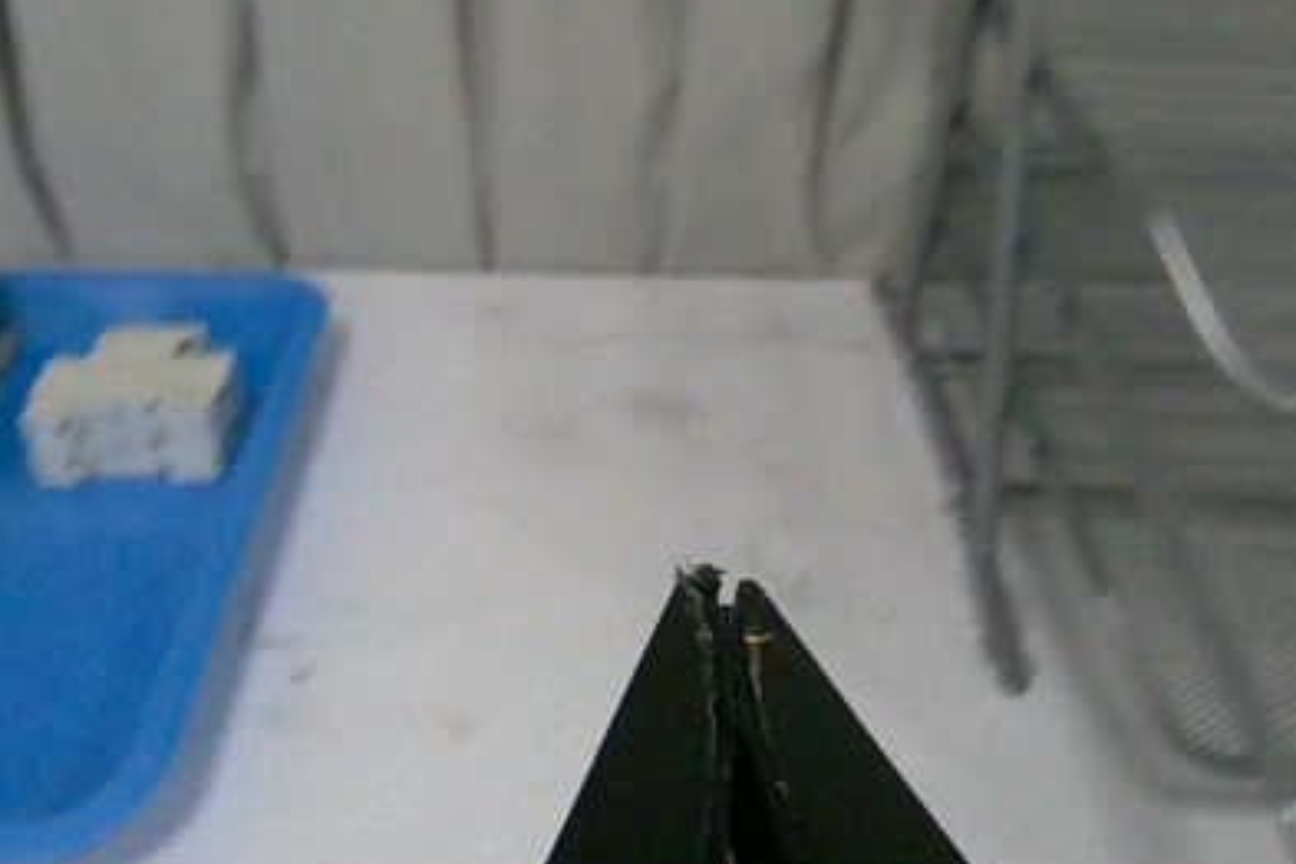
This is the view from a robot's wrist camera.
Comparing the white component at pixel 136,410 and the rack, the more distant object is the white component.
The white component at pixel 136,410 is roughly 8.2 cm across.
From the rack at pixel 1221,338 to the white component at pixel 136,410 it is 38.7 cm.
